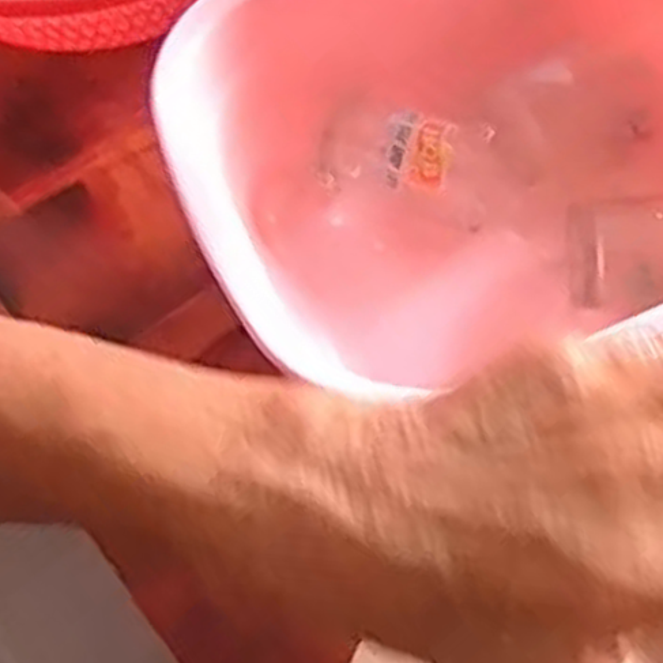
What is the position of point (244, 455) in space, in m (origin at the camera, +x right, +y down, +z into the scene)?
(-0.020, 0.029, 0.267)

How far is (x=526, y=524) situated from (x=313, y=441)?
0.054 m

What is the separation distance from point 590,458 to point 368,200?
0.319 m

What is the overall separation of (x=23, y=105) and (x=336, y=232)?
0.190 metres

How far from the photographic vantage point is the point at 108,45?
0.582 meters

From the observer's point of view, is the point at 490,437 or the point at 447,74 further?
the point at 447,74

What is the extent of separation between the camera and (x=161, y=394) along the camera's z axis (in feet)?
0.923

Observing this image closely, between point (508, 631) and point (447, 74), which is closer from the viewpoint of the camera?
point (508, 631)

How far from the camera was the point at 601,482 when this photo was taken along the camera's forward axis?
24.0cm

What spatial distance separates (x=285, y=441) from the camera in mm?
266

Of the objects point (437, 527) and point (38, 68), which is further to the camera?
point (38, 68)

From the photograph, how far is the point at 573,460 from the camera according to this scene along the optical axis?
0.245m

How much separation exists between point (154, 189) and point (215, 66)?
0.324 feet

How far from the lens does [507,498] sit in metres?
0.246

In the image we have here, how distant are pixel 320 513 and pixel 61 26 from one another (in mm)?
372

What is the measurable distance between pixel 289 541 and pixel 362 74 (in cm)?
33.5

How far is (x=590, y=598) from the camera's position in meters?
0.235

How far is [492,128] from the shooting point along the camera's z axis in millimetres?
519

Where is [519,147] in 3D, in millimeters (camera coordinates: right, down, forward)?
(91, -88, 520)

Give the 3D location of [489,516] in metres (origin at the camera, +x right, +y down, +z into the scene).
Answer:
(0.035, 0.040, 0.245)

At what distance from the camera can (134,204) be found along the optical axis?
22.55 inches
